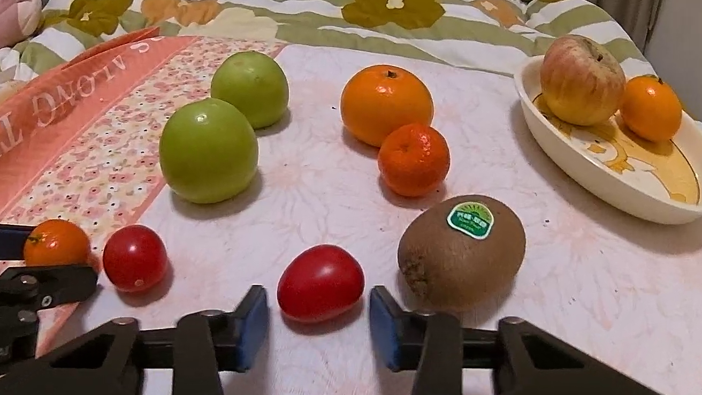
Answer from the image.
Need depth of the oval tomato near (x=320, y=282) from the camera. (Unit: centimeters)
15.3 cm
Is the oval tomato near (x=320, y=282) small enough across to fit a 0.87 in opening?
No
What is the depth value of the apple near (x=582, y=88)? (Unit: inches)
8.8 in
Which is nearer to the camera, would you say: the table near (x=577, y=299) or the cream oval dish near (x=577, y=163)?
The table
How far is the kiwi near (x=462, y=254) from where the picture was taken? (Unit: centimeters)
14.3 cm
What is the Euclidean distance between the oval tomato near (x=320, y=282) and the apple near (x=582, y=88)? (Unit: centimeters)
22.6 cm
